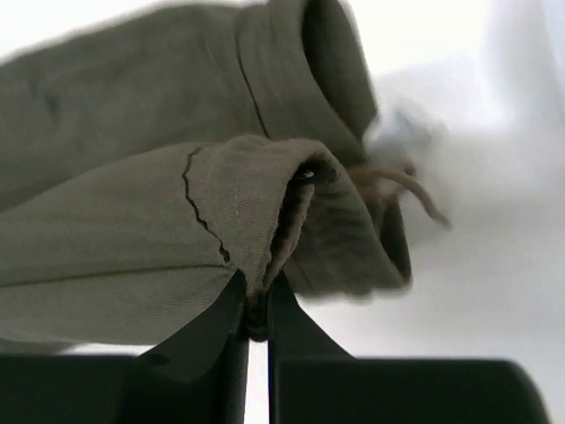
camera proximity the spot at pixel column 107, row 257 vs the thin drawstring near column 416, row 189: spot at pixel column 107, row 257
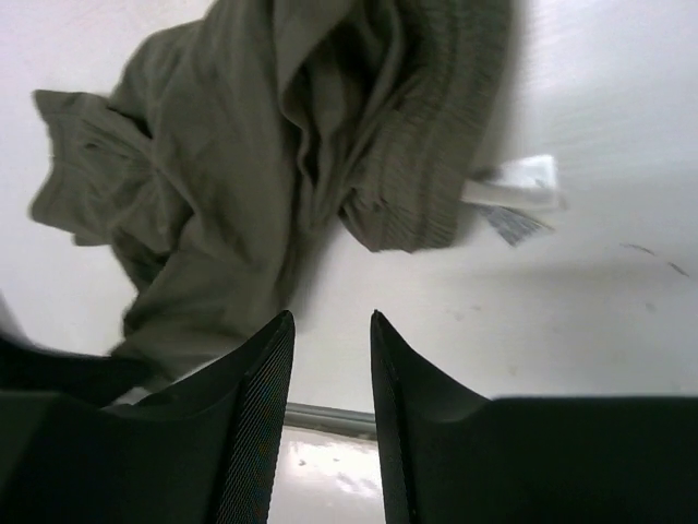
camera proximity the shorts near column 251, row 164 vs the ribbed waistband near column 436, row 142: ribbed waistband
